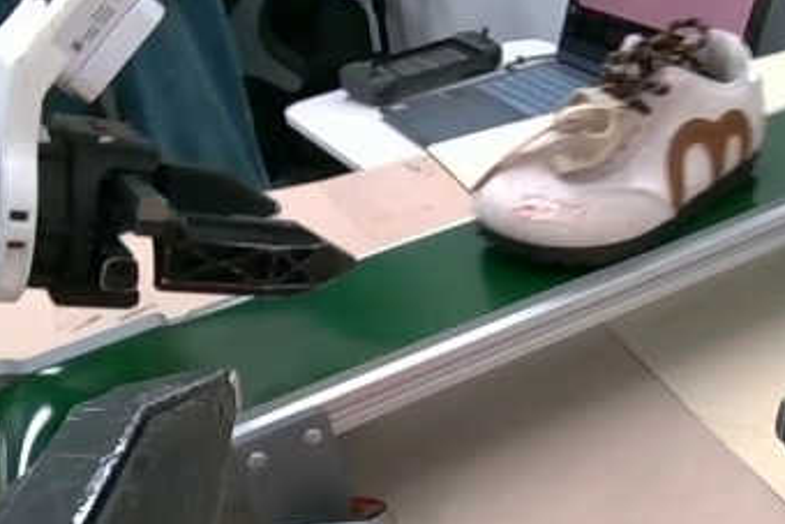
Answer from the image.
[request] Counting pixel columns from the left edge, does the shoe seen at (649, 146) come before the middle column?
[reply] no
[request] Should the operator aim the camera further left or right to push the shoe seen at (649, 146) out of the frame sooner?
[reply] left
